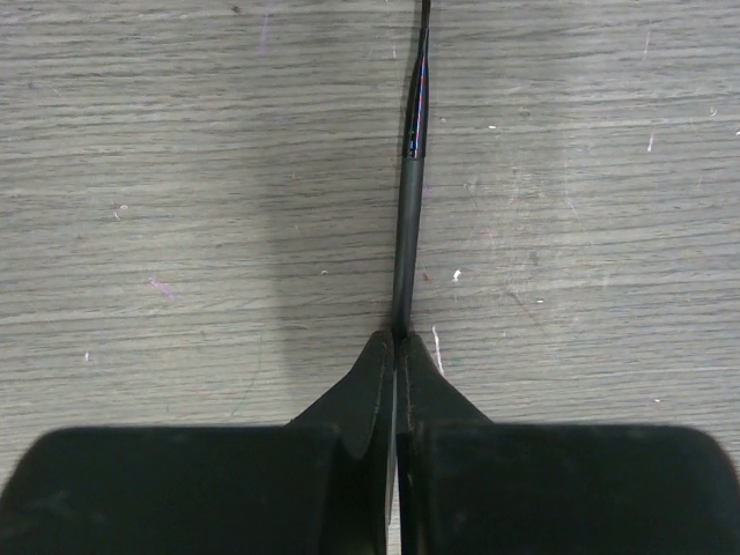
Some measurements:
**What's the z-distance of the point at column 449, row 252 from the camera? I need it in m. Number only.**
0.140

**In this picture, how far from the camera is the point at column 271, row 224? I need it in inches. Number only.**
5.5

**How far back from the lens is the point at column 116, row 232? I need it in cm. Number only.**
14.1

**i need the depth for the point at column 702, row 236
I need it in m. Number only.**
0.136

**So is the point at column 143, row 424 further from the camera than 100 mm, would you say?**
yes

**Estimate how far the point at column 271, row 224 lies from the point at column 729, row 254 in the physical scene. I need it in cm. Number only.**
13.2

